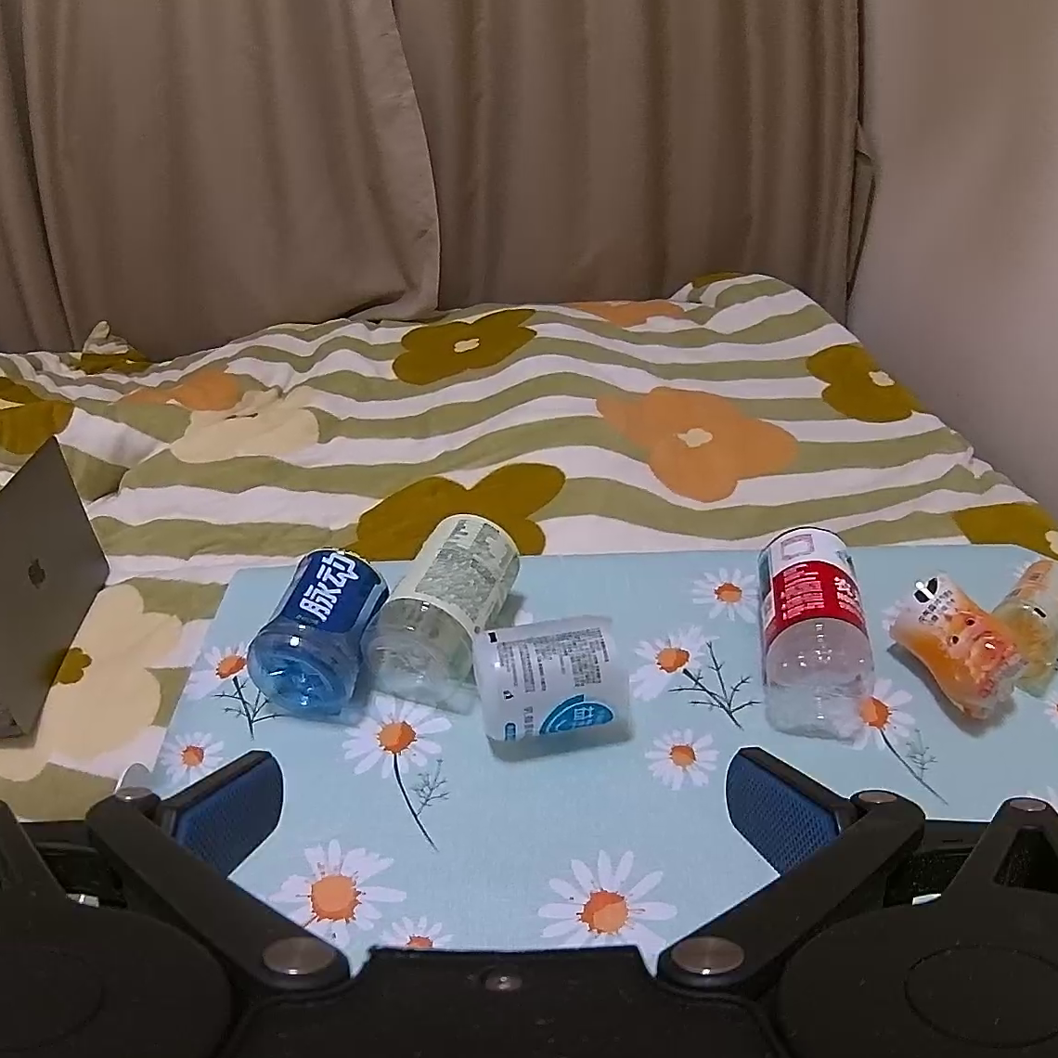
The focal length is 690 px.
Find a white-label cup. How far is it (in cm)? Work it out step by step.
Position in the image: (555, 685)
Endpoints: (476, 688), (624, 670)
Apparent size = sqrt((624 - 476)^2 + (688 - 670)^2) = 149 px
Real size: about 7.6 cm
Depth = focal length * real size / apparent size = 690 * 7.6 / 149 = 35.2 cm
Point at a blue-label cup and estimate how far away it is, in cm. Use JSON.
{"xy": [319, 632], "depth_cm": 37.4}
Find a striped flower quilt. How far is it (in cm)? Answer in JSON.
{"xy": [518, 401], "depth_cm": 98.2}
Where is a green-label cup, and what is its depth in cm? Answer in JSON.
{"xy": [445, 620], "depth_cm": 38.0}
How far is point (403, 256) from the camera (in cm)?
127.2
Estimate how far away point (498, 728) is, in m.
0.353
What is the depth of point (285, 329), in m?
1.325
